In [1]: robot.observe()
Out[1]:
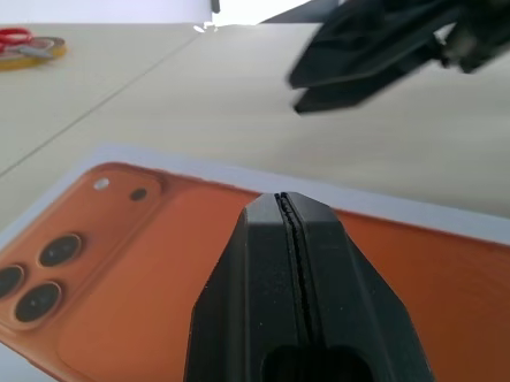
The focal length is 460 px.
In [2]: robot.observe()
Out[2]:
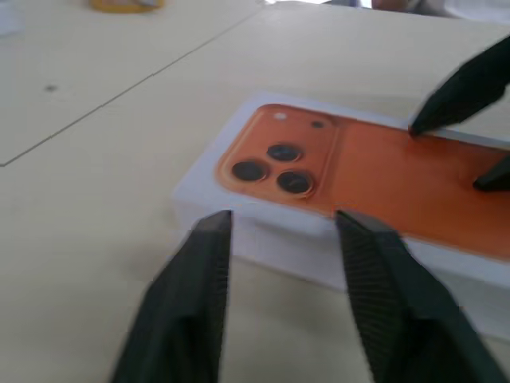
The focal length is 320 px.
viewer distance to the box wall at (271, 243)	11.9 cm
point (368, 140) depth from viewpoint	15.2 cm
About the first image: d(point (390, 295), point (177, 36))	52.9 cm
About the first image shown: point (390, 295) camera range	6.8 cm
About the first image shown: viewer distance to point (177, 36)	54.3 cm
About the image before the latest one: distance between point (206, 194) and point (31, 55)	35.6 cm
